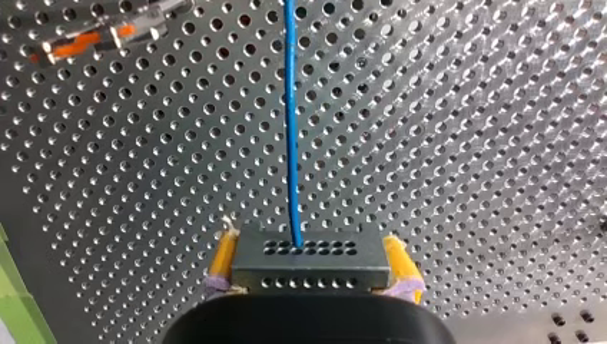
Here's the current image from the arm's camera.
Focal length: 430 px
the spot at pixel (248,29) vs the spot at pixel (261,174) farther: the spot at pixel (261,174)
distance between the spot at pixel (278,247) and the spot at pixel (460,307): 38.0 centimetres
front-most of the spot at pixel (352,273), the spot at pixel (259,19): the spot at pixel (352,273)
